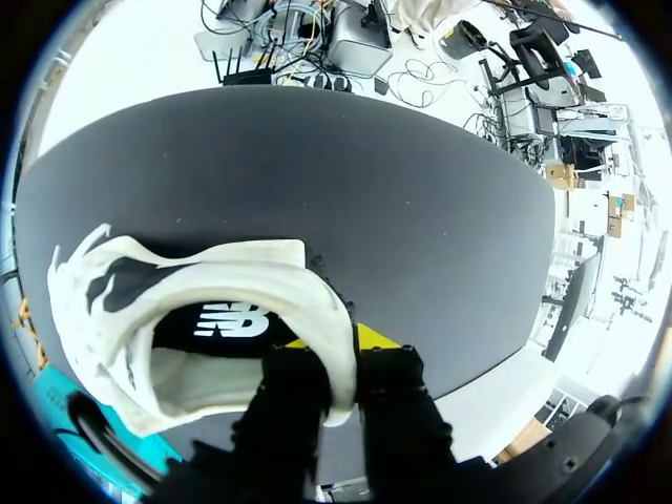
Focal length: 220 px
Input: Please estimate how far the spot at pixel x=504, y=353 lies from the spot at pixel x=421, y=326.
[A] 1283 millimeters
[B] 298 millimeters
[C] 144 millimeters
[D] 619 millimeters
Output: [B] 298 millimeters
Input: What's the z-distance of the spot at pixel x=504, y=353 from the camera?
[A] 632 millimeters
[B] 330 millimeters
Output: [B] 330 millimeters
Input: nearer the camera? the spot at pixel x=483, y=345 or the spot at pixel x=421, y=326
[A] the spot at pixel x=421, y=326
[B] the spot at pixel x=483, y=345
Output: [A] the spot at pixel x=421, y=326
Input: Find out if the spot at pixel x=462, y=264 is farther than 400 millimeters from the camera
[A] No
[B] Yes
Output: [A] No
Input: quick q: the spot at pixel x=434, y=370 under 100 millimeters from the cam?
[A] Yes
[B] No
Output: [B] No
